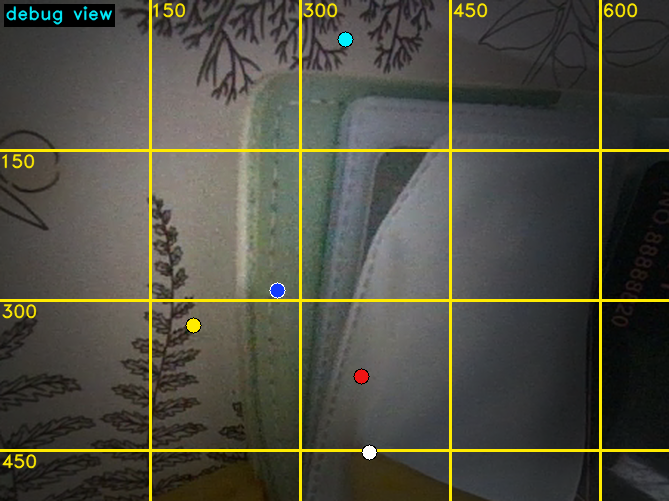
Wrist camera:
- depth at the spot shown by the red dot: 88 mm.
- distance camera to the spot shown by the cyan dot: 84 mm.
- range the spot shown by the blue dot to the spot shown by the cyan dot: 38 mm.
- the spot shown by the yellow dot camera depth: 82 mm.
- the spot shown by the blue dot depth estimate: 85 mm.
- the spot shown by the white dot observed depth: 91 mm.
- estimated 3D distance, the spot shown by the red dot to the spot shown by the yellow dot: 27 mm.
